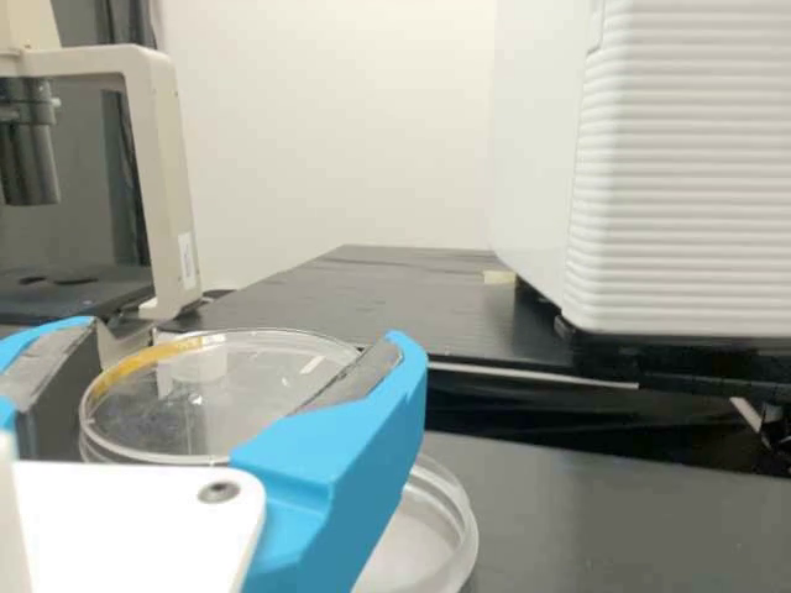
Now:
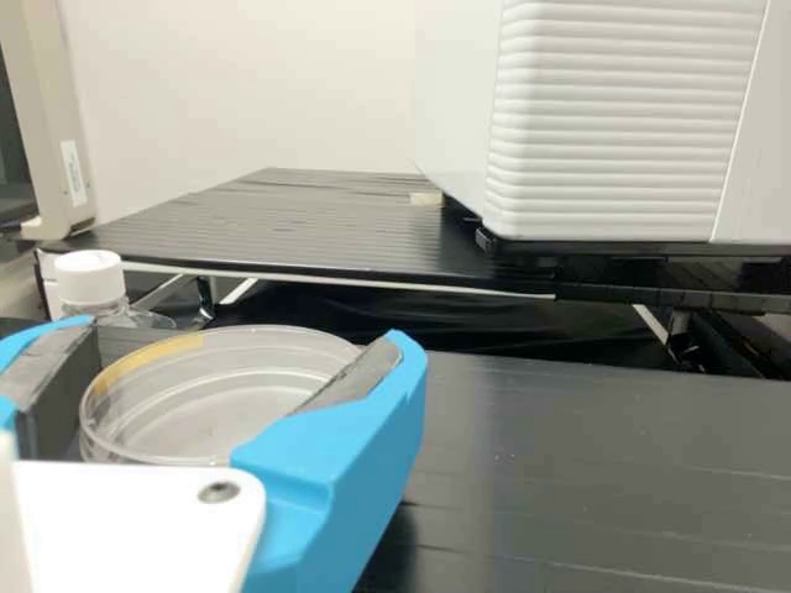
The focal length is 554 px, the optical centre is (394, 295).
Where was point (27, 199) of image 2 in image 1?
[146, 282]
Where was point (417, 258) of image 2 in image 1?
[492, 342]
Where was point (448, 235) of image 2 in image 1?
[523, 318]
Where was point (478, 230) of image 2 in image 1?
[557, 318]
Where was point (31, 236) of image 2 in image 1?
[147, 316]
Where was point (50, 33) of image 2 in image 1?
[174, 143]
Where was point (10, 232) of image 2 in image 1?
[129, 312]
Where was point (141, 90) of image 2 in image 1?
[237, 177]
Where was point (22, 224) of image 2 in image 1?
[140, 305]
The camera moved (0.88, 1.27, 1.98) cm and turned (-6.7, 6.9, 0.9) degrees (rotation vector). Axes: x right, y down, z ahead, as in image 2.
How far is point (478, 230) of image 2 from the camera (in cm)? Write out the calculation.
Same point in image 1: (557, 318)
Lens distortion: small
Corrected for the turn = (557, 318) rotated by (6.7, -6.9, -0.9) degrees = (487, 251)
Disparity in y = 251 - 230 = 21 px
Pixels from centre = 251 - 295 = -44 px
Depth = (focal length * move down - pixels from centre * move ahead) / disparity = (554 * 1.27 - (-44) * 1.98) / 21 = (703.58 - (-87.12)) / 21 = 790.7 / 21 = 37.7 cm
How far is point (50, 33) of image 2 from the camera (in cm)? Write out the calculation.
Same point in image 1: (174, 143)
Lens distortion: small
Corrected for the turn = (174, 143) rotated by (6.7, -6.9, -0.9) degrees = (78, 63)
Disparity in y = 63 - 33 = 30 px
Pixels from centre = 63 - 295 = -232 px
Depth = (focal length * move down - pixels from centre * move ahead) / disparity = (554 * 1.27 - (-232) * 1.98) / 30 = (703.58 - (-459.36)) / 30 = 1162.94 / 30 = 38.8 cm
